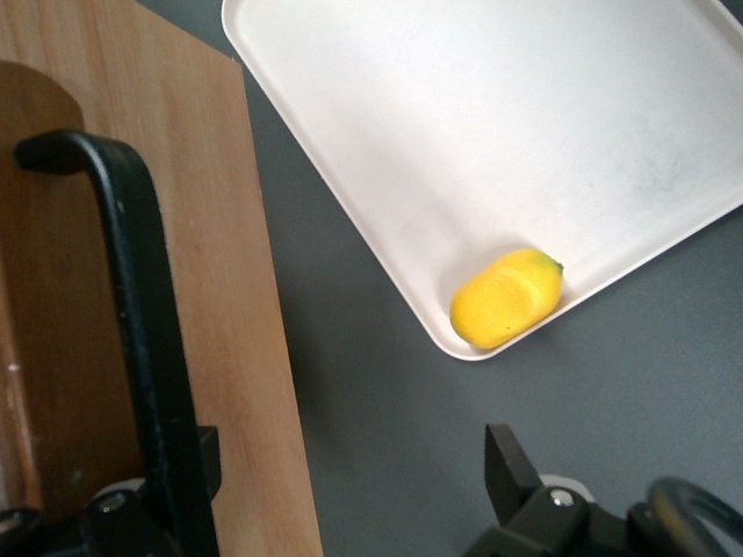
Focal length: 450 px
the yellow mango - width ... 4.7 cm
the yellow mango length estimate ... 8.0 cm
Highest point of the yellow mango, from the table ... 4.7 cm
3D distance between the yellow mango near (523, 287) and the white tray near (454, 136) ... 12.8 cm
